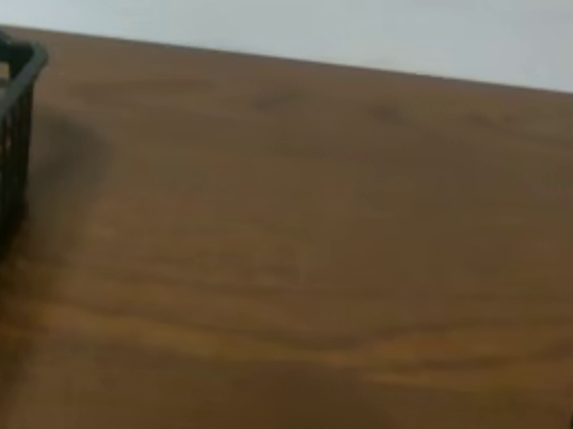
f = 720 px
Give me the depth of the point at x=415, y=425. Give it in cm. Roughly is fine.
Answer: 32 cm
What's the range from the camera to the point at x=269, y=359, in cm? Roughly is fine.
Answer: 34 cm
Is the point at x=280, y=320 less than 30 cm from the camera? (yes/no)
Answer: No
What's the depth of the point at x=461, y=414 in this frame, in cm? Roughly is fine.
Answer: 33 cm
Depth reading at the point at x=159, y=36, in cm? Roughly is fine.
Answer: 60 cm
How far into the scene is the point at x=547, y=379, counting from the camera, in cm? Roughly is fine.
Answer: 35 cm
